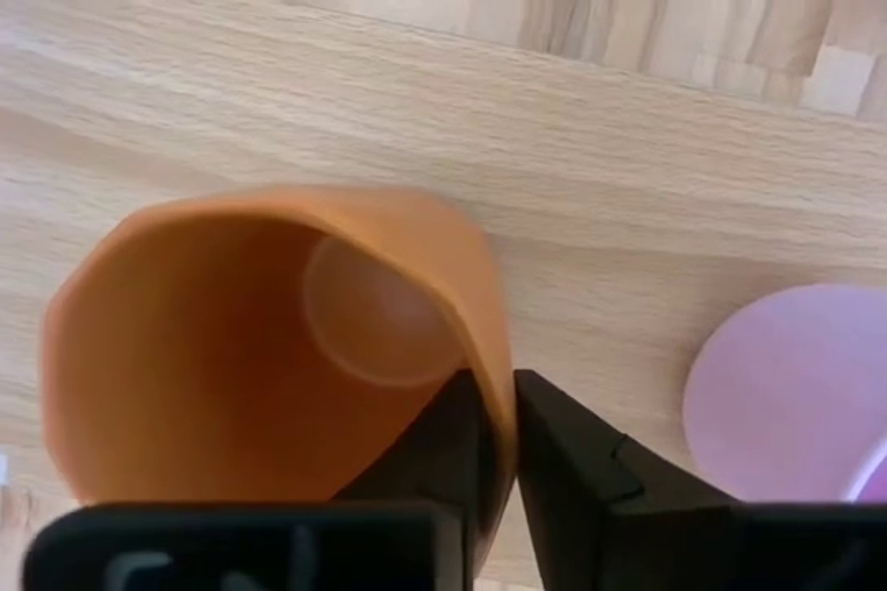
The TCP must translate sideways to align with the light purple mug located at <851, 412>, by 7.4 centimetres right.
